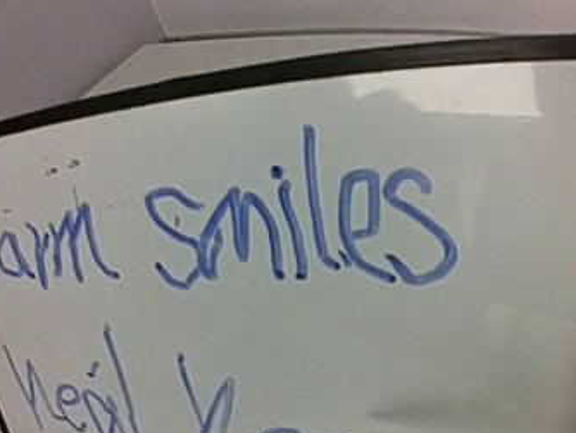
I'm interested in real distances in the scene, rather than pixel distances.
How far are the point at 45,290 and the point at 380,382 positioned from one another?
0.130 metres

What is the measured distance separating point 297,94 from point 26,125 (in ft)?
0.341

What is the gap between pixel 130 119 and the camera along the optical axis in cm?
17.1

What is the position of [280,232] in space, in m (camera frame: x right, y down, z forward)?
(-0.002, 0.004, 0.158)

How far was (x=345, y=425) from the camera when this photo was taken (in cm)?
16.5

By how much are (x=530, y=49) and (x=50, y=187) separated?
155 millimetres

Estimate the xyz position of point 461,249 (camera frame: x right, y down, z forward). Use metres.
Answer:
(0.041, 0.007, 0.136)

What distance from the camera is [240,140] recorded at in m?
0.156

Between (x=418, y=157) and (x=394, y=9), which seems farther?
(x=394, y=9)

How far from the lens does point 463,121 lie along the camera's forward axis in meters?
0.128

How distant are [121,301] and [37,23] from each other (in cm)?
68.5

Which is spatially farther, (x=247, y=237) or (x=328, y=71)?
(x=247, y=237)

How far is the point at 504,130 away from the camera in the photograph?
124 millimetres

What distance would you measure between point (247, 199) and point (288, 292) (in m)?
0.028

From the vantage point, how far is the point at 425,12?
62.2 cm

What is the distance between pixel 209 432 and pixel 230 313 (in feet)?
0.162

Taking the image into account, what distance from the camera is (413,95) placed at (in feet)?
0.433

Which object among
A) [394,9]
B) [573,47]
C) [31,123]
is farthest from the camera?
[394,9]

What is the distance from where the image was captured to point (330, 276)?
15.4cm

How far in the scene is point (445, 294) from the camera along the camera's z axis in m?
0.141

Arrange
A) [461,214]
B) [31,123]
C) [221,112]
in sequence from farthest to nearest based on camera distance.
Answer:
[31,123]
[221,112]
[461,214]

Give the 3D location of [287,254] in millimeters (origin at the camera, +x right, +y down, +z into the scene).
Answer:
(0, 10, 159)

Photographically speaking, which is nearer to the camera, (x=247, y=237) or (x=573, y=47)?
(x=573, y=47)
